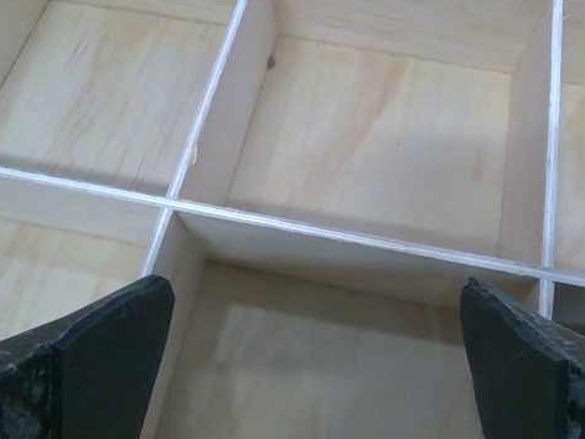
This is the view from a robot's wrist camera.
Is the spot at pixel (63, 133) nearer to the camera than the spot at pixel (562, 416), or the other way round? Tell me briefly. That's the spot at pixel (562, 416).
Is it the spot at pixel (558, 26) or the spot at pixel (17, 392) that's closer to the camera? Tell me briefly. That would be the spot at pixel (17, 392).
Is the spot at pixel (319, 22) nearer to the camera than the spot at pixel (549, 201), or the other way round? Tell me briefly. The spot at pixel (549, 201) is closest.
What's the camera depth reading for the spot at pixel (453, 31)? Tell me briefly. That's 21.2 cm.
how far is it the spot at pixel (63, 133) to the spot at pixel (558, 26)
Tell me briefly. Best guess: 19.4 cm.
